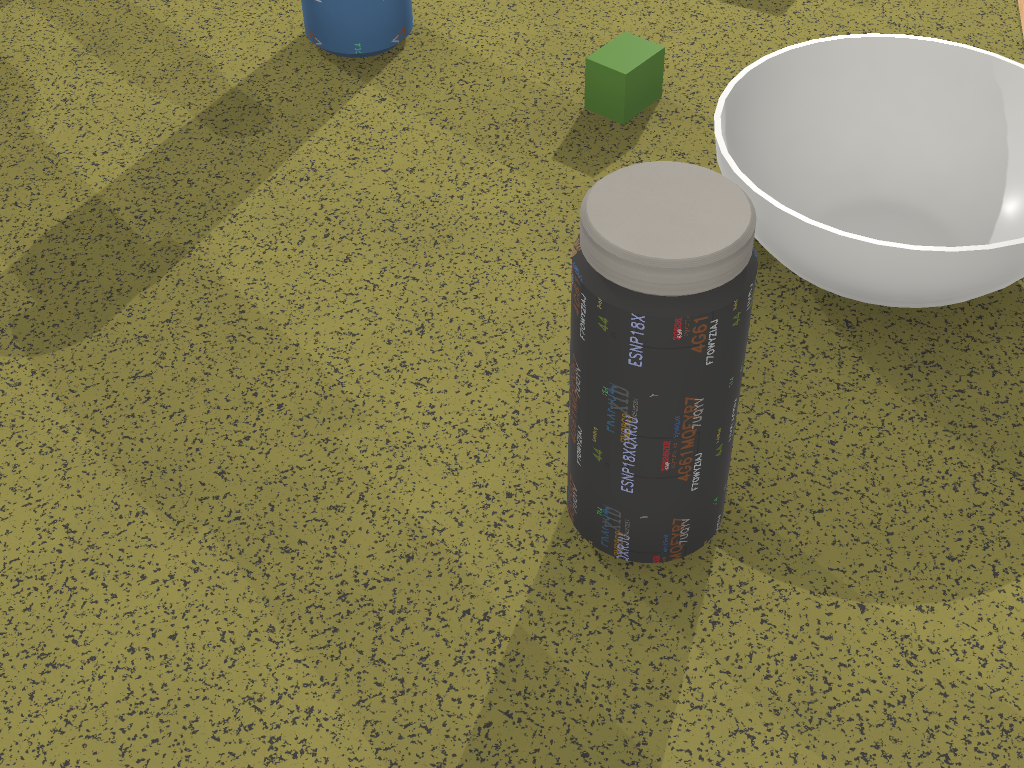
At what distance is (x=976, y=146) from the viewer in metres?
0.675

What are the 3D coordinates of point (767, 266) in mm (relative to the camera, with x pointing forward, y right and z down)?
(652, 122, -56)

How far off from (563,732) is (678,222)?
0.585 feet

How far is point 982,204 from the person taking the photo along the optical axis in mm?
665

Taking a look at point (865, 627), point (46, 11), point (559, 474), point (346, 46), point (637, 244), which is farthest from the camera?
point (46, 11)

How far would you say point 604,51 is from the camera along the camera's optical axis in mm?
737

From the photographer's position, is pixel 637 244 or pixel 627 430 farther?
pixel 627 430

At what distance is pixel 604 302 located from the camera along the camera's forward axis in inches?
17.25

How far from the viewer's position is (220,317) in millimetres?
631

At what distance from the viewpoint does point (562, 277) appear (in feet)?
2.128

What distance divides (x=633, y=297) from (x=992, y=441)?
215mm

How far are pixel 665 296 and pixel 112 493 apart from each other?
0.830ft

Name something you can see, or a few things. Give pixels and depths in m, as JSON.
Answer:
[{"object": "block", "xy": [624, 77], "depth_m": 0.722}]

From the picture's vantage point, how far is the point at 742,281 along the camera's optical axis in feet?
1.445

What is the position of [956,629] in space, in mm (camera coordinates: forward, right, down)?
(499, 162, 90)

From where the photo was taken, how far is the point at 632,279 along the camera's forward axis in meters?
0.428

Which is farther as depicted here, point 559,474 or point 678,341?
point 559,474

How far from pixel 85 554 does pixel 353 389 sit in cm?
13.2
